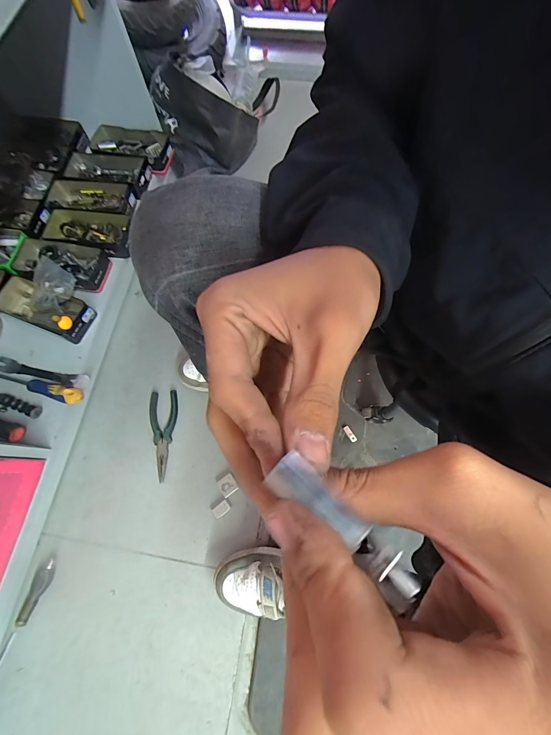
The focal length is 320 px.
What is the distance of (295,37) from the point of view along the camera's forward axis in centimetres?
129.9

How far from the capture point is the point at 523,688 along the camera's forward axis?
0.059 metres

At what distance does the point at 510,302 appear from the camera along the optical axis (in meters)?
0.205

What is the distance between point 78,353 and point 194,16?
1.228 m

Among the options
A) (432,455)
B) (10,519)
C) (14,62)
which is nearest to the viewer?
(432,455)

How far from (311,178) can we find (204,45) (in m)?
1.455

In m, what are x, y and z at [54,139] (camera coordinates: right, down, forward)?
(-0.643, -0.661, 0.916)

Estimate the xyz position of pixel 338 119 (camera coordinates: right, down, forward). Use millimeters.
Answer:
(45, -176, 224)

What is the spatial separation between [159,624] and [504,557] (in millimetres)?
730

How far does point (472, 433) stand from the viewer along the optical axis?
0.998 feet

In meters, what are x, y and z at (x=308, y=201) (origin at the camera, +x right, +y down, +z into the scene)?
(0.019, -0.097, 0.184)

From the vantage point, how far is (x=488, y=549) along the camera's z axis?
0.090m

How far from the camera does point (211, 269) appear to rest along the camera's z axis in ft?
0.693

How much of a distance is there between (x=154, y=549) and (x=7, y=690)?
13.47 inches

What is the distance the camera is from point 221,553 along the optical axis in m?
0.628

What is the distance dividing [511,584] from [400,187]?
0.201m

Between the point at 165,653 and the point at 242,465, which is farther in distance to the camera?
the point at 165,653

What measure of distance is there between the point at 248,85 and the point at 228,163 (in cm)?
36.5

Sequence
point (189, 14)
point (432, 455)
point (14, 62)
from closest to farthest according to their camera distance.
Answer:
1. point (432, 455)
2. point (14, 62)
3. point (189, 14)

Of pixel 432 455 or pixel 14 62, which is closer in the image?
pixel 432 455

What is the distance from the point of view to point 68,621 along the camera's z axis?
60.2cm

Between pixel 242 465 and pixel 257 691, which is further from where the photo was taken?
pixel 257 691

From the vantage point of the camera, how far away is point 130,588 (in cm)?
61.6
